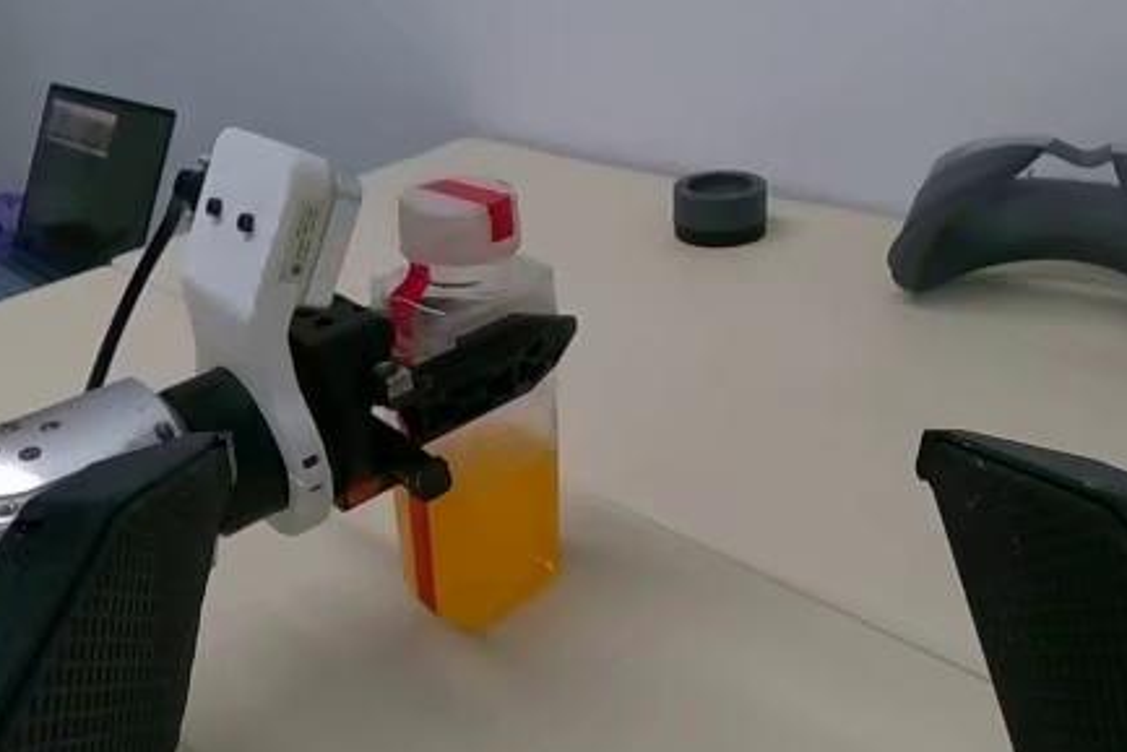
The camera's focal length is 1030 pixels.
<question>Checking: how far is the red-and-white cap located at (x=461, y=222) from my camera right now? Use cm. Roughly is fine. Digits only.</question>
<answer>31</answer>
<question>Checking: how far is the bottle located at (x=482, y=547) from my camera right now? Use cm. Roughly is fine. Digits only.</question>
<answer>36</answer>
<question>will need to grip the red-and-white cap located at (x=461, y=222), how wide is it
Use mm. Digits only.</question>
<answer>37</answer>
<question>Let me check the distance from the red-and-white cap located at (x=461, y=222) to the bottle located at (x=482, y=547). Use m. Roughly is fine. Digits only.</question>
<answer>0.12</answer>
